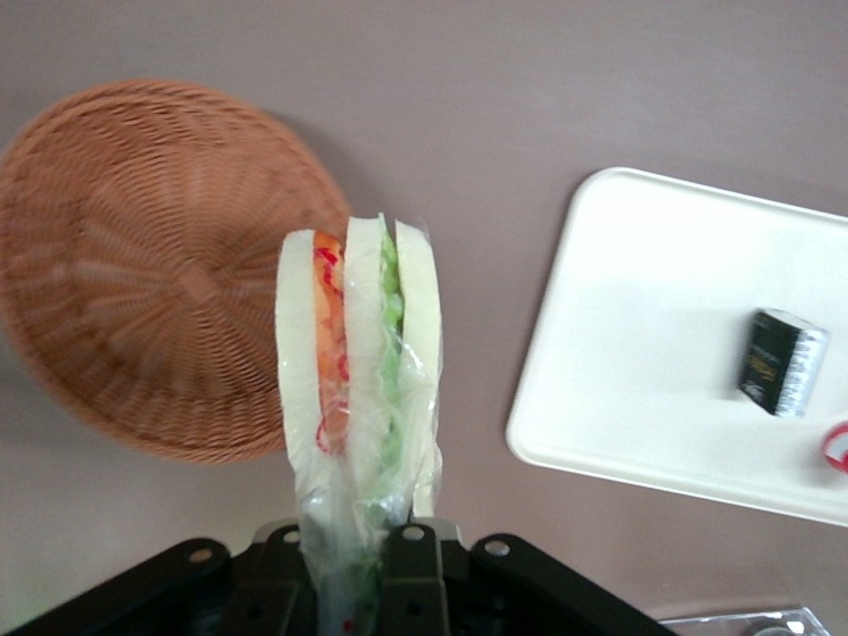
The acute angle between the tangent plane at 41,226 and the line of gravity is 36°.
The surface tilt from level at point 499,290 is 0°.
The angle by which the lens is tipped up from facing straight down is 17°.
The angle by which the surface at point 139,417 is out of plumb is 30°.
